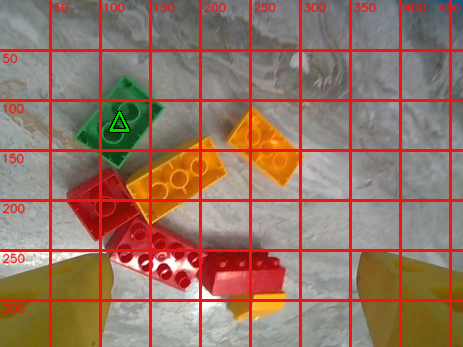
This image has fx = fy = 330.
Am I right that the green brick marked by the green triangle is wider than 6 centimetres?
No

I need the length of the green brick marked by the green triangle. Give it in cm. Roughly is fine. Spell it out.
Five centimetres

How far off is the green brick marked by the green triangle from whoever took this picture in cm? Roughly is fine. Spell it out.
Twenty centimetres

